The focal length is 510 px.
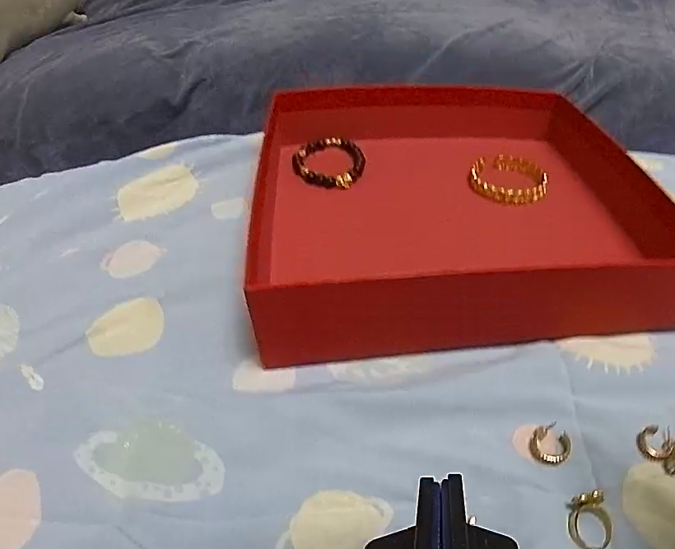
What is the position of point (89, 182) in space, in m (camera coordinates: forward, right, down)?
(0.389, -0.210, -0.084)

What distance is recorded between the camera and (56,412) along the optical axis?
0.216 m

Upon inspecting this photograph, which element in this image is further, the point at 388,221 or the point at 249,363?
the point at 388,221

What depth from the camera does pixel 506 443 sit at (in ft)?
0.640

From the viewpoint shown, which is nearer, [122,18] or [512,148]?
[512,148]

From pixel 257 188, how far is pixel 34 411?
16.2cm

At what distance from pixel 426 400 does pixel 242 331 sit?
99 millimetres

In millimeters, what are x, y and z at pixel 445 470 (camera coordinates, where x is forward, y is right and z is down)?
(187, 41, 77)

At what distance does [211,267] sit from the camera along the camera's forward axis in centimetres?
29.3

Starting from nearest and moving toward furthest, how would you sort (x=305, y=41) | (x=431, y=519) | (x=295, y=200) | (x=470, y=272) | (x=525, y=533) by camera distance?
(x=431, y=519) → (x=525, y=533) → (x=470, y=272) → (x=295, y=200) → (x=305, y=41)

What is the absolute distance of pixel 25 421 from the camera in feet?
0.697

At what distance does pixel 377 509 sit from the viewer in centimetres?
17.6

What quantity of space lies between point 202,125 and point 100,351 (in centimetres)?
64.7

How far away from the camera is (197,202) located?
13.75 inches

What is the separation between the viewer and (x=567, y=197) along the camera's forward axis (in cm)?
34.6

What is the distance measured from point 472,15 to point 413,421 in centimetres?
86.0

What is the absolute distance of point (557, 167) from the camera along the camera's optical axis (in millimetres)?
381

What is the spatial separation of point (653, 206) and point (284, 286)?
0.761 ft

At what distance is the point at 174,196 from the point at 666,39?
1064 millimetres

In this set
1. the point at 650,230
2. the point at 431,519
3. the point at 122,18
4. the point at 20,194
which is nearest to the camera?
the point at 431,519

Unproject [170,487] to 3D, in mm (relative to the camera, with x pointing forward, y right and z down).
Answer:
(185, -70, 81)

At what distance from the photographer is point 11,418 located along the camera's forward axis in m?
0.214

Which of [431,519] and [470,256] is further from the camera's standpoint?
[470,256]
